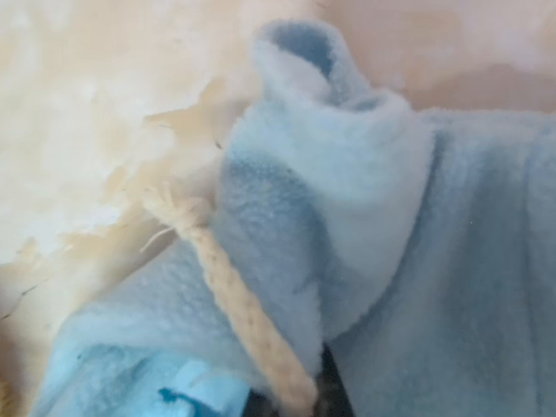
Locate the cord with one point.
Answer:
[232,291]

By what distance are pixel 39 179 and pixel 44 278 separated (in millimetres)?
30

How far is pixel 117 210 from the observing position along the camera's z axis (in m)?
0.14

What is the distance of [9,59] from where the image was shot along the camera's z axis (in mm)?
140

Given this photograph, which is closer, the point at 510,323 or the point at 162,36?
the point at 510,323

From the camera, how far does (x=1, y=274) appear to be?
0.493 ft

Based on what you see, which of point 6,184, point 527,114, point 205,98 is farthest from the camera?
point 6,184

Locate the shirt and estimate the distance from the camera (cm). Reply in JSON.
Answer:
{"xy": [492, 257], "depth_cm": 10.0}

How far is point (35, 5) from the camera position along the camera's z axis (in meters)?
0.13

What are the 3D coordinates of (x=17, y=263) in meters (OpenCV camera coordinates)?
(-0.085, 0.015, 0.148)

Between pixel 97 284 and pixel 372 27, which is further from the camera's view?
pixel 97 284

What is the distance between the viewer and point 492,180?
9.5cm

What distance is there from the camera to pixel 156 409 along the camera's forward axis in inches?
4.55

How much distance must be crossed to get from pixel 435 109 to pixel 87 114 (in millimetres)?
105

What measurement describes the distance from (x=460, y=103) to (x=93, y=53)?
111mm

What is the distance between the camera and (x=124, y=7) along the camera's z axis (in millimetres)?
126

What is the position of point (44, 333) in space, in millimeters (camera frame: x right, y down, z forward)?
(-75, 35, 148)

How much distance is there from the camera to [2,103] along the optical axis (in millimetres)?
143

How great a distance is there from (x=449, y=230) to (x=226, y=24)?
3.15 inches
